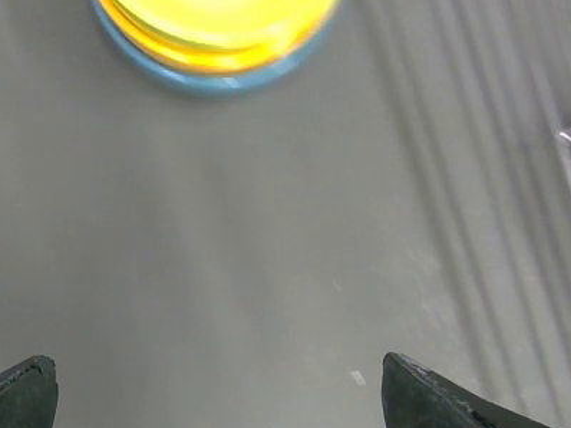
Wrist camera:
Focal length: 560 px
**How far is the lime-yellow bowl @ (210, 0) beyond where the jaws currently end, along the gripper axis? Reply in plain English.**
The forward distance from the fingertips along the approach axis to the lime-yellow bowl @ (210, 0) is 16.4 cm.

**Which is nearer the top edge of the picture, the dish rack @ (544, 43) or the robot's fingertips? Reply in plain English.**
The dish rack @ (544, 43) is closer to the top edge than the robot's fingertips.

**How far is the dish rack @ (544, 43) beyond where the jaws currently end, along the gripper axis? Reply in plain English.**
The forward distance from the fingertips along the approach axis to the dish rack @ (544, 43) is 21.5 cm.

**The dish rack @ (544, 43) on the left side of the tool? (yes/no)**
No

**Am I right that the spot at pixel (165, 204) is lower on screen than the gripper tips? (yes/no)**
No.

